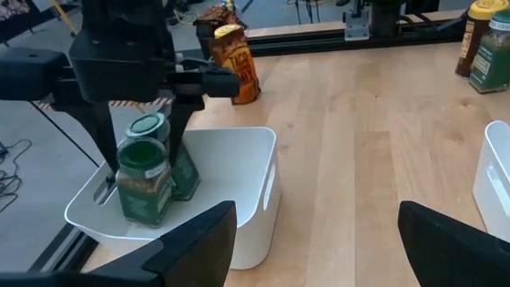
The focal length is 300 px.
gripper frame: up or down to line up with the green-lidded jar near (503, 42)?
Move the gripper up.

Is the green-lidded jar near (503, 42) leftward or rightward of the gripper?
Right, judging by the image.

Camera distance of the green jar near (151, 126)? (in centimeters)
Close to 31.2 cm.

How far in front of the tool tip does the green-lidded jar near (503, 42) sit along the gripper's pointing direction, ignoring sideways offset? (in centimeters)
I'd say 33.1 cm.

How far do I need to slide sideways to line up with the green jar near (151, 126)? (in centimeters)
Approximately 15.8 cm to the left.

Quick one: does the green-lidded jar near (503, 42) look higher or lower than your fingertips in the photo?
In the photo, the green-lidded jar near (503, 42) appears higher than the fingertips.

